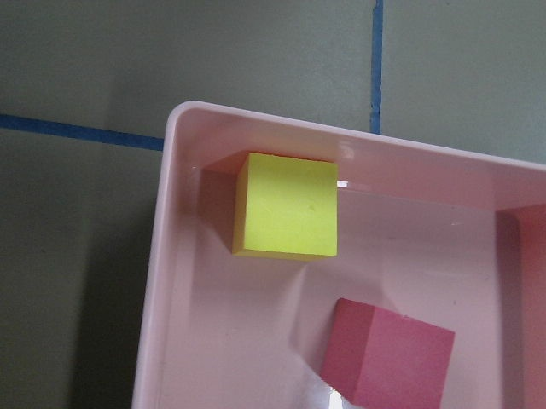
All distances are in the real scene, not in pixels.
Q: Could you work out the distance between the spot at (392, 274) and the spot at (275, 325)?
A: 10.8 cm
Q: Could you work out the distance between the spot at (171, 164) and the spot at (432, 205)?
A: 24.0 cm
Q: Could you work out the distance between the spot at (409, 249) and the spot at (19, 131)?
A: 31.6 cm
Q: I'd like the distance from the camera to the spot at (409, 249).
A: 33.8 cm
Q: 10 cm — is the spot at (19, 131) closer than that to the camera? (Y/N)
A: N
